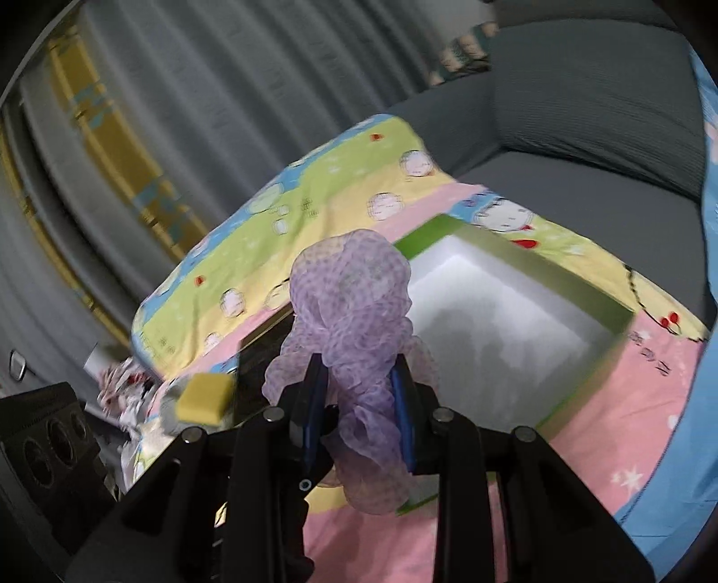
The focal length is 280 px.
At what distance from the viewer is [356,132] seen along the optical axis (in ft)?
1.939

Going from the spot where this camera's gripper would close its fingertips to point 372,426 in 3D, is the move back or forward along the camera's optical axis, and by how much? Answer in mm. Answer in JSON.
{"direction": "back", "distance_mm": 37}

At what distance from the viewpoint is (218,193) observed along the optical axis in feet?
2.958

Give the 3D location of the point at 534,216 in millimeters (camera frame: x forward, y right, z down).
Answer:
(338, 257, -115)

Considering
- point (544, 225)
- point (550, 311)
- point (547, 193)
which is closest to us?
point (550, 311)

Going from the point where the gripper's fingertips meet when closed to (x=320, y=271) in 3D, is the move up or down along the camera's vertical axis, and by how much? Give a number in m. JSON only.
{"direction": "up", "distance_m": 0.046}

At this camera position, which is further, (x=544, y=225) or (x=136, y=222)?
(x=136, y=222)

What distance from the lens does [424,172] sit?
57.6 centimetres

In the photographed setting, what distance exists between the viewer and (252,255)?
61.6cm

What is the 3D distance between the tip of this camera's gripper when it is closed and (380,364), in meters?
0.026

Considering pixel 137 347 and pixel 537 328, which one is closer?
pixel 537 328

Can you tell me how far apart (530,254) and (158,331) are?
2.795 ft

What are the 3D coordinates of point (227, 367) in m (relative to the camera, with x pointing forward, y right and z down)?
(0.495, -0.267, 0.148)

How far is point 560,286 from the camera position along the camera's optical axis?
189 mm

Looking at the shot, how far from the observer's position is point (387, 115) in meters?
0.590

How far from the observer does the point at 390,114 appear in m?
0.592

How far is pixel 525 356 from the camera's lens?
213mm

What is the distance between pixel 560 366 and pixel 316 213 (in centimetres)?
54.8

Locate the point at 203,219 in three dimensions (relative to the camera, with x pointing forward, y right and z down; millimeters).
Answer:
(947, -624, -295)

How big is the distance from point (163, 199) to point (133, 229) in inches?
8.45

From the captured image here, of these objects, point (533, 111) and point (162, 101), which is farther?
point (162, 101)

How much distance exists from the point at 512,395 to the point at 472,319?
0.102m

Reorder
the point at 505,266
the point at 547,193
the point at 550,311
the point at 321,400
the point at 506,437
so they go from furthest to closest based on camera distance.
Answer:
the point at 547,193 > the point at 505,266 > the point at 550,311 > the point at 321,400 > the point at 506,437

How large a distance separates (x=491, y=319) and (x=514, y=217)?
0.200 metres

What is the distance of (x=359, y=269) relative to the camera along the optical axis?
0.384 ft

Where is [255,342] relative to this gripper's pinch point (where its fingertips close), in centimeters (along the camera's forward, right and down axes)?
(18.1, -12.6, 2.2)

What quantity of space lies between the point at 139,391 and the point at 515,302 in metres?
1.026
